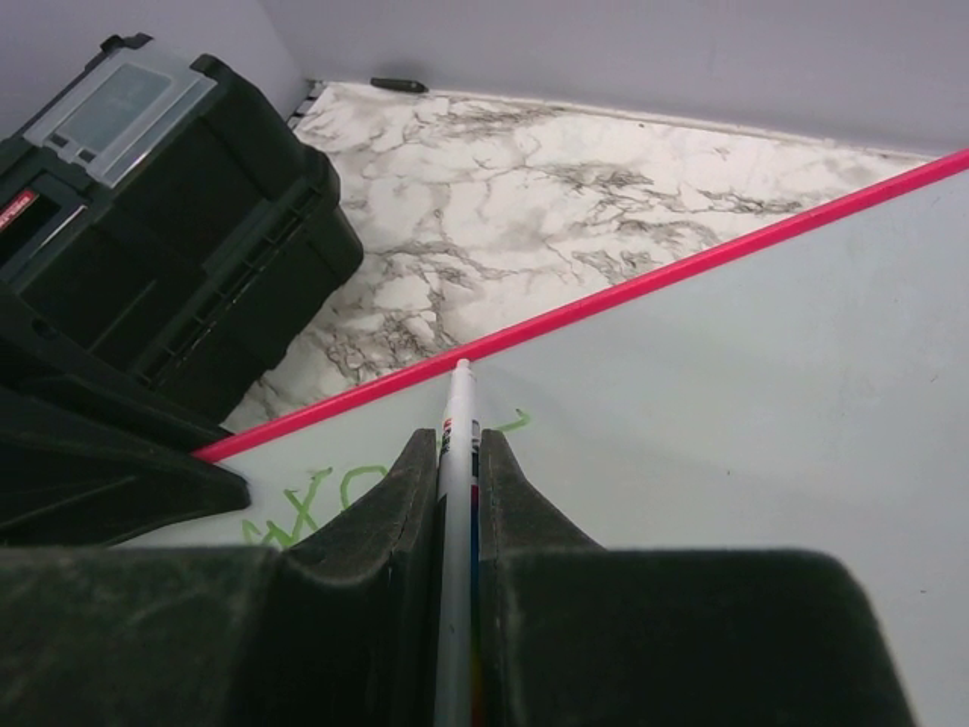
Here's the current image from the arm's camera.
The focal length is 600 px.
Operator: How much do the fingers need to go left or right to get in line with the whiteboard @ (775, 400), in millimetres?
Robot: Right by 110mm.
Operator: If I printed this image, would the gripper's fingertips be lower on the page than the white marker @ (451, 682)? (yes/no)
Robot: No.
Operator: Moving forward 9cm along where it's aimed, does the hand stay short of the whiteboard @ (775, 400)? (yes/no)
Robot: No.
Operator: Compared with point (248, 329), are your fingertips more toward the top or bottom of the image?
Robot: Bottom.
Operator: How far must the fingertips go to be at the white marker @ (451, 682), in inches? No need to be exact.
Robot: 3in.
